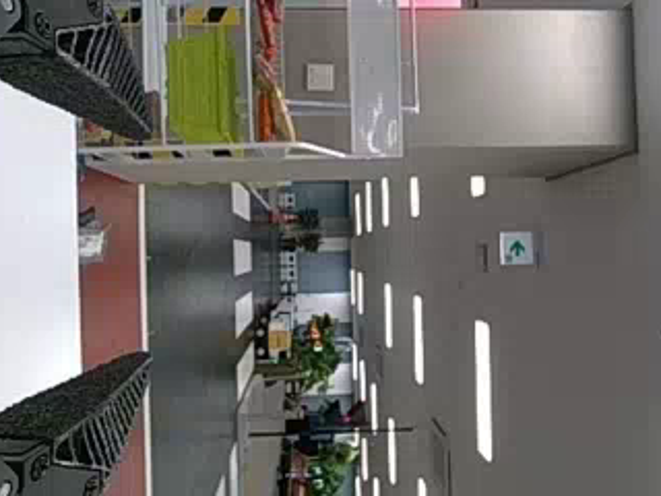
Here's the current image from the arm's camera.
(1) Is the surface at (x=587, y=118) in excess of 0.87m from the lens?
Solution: Yes
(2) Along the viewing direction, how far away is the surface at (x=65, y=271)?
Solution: 0.52m
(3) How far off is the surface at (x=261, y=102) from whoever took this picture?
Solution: 1.42m
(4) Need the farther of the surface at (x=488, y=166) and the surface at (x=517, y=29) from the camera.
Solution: The surface at (x=488, y=166)
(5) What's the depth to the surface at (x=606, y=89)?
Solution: 2.16m
